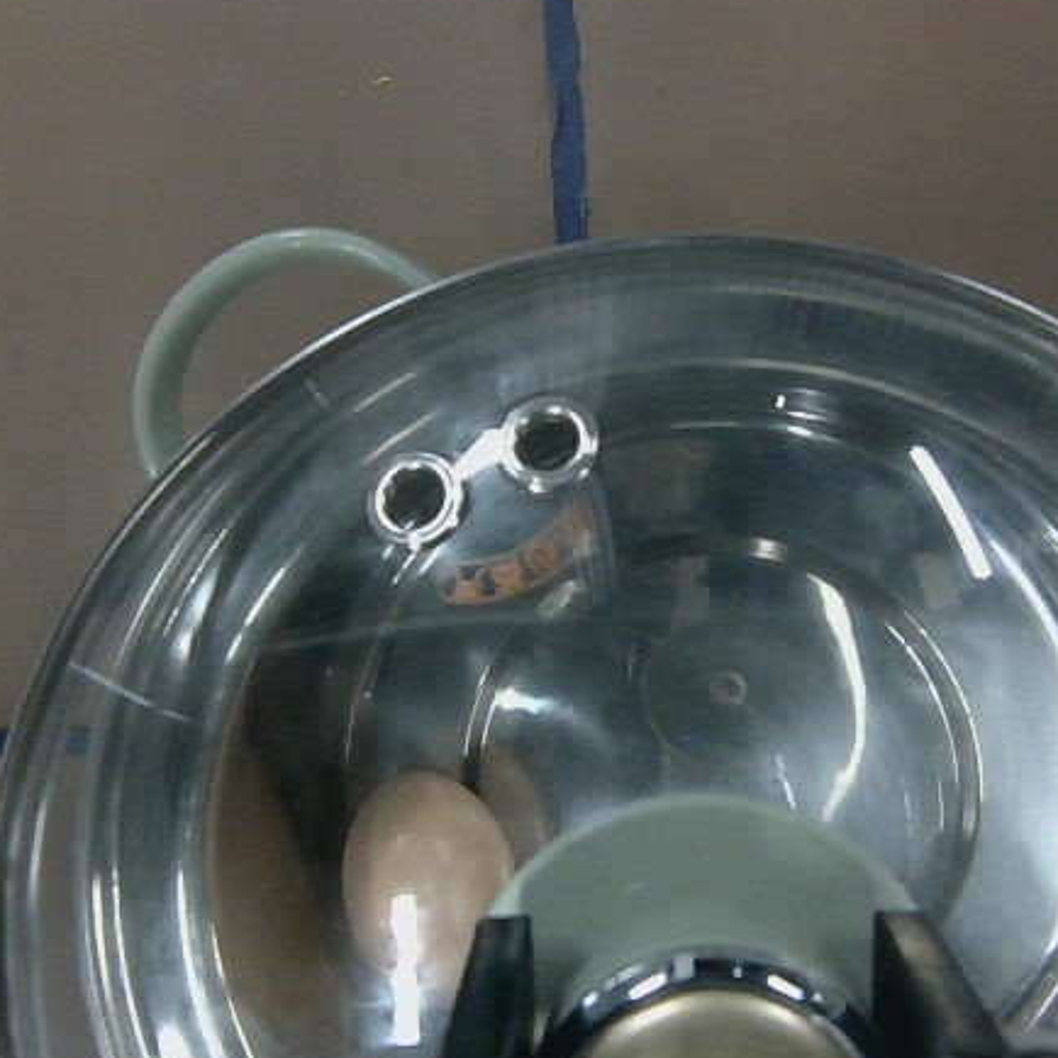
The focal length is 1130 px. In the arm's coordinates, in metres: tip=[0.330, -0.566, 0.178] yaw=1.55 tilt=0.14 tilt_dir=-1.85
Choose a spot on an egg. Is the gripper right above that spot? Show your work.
Egg: at (425, 861)
Where the gripper would land: (702, 983)
Error right in the picture ≈ -0.073 m
Error up in the picture ≈ -0.016 m (as if seen from straight overhead; perspective puts the point's pixel above the landing spot)
Picture right, in the arm's axes = (cos(yaw), sin(yaw)) = (cos(1.55), sin(1.55)) = (0.021, 1.000)
Picture up, in the arm's axes = (-sin(yaw), cos(yaw)) = (-1.000, 0.021)
Move = error right * picture right + error up * picture up = -0.073 * (0.021, 1.000) + (-0.016) * (-1.000, 0.021) = (0.014, -0.073) m
Target = tip + move = (0.330, -0.566) + (0.014, -0.073) = (0.344, -0.639) m
Distance to move = sqrt(0.014^2 + (-0.073)^2) = 0.074 m
Lined up (within 0.02 m)? 0.074 >= 0.02, so no
